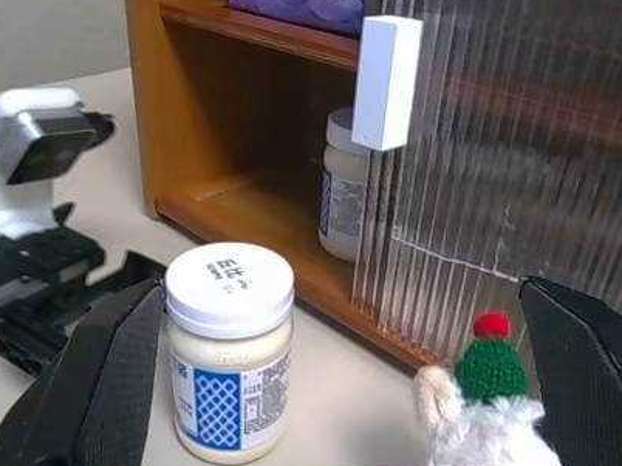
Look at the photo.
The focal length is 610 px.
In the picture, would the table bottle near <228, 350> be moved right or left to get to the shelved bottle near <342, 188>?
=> right
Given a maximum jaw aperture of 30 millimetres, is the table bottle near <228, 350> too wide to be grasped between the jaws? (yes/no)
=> yes
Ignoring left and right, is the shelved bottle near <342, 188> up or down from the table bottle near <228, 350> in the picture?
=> up
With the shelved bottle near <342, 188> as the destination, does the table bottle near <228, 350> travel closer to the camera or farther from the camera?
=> farther
